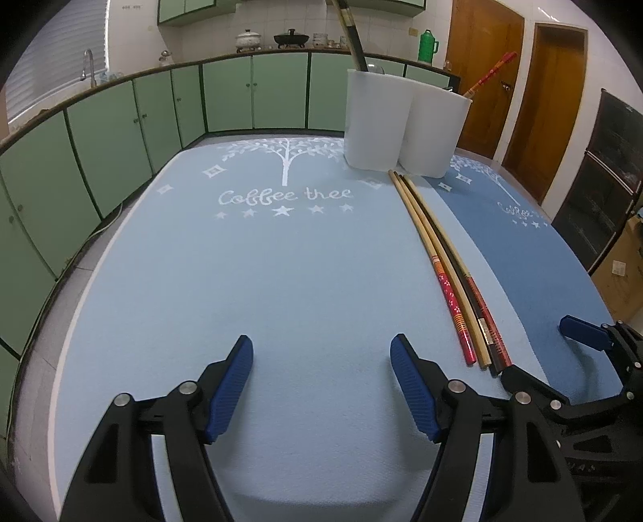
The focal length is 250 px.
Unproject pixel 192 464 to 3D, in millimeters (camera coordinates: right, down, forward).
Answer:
(-33, 48, 41)

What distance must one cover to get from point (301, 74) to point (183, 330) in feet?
6.768

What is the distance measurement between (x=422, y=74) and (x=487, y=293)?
80.40 inches

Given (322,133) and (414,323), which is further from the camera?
(322,133)

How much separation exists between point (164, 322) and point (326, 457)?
0.399ft

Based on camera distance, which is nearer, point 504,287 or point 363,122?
point 504,287

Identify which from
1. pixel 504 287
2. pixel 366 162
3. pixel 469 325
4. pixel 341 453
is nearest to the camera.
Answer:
pixel 341 453

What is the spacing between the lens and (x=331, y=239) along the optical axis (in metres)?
0.189

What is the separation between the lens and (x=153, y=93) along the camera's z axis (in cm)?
97.2

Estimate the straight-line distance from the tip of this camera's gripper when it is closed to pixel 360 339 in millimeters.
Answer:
23

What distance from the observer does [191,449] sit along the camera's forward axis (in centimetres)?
4.6

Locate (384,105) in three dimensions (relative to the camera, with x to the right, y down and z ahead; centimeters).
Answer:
(6.8, -18.1, 21.4)

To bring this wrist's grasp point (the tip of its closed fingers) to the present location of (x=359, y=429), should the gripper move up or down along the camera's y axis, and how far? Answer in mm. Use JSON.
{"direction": "down", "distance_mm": 41}

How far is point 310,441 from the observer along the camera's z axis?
0.097 m

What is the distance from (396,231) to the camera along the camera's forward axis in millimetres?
202

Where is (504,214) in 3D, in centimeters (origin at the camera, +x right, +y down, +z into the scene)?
(24.2, -7.8, 25.2)

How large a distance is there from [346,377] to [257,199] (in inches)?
6.98

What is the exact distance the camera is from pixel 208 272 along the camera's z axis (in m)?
0.160

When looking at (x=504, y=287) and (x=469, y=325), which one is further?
(x=504, y=287)

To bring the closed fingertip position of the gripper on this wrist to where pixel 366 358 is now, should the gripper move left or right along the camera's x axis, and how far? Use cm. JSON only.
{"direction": "right", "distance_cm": 2.5}

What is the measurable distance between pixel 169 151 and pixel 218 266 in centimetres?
180.4

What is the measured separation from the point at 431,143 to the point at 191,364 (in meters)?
0.326

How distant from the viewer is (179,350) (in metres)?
0.121

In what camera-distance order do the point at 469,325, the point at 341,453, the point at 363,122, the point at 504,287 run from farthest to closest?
the point at 363,122 → the point at 504,287 → the point at 469,325 → the point at 341,453

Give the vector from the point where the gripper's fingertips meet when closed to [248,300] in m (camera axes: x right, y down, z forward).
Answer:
(-0.045, -0.018, 0.017)

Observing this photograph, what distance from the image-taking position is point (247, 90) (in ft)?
5.105

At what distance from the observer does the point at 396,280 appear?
0.166 m
